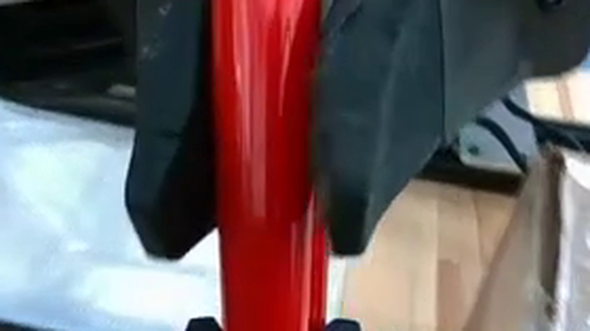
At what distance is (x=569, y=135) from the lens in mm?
534

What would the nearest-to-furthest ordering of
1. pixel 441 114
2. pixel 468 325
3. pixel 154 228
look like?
pixel 154 228, pixel 441 114, pixel 468 325

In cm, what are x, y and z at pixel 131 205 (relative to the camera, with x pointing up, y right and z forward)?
(-0.5, -2.1, 8.6)

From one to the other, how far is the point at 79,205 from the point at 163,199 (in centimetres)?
37.4

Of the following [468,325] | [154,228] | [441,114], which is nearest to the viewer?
[154,228]

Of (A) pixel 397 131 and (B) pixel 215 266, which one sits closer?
(A) pixel 397 131

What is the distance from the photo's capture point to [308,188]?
87 mm

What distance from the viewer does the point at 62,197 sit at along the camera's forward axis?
0.443 meters

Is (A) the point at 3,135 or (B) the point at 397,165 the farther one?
(A) the point at 3,135

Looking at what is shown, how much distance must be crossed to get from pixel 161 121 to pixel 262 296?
0.085ft

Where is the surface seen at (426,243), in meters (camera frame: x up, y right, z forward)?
(-0.051, 0.082, 0.451)

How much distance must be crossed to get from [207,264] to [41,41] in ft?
0.850

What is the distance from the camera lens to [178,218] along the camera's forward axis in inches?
3.50

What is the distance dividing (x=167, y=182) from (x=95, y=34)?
0.324 feet

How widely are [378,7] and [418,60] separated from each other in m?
0.011

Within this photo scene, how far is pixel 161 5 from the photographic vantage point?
0.324 feet

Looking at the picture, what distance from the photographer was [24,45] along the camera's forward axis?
16.7 centimetres

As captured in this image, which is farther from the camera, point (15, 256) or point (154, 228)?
point (15, 256)

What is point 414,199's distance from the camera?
485 mm

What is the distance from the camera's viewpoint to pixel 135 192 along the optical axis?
86 mm

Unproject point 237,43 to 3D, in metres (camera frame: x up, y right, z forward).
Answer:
(0.014, -0.007, 0.083)

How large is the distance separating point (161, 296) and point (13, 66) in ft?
0.790

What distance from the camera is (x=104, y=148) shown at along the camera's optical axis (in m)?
0.488
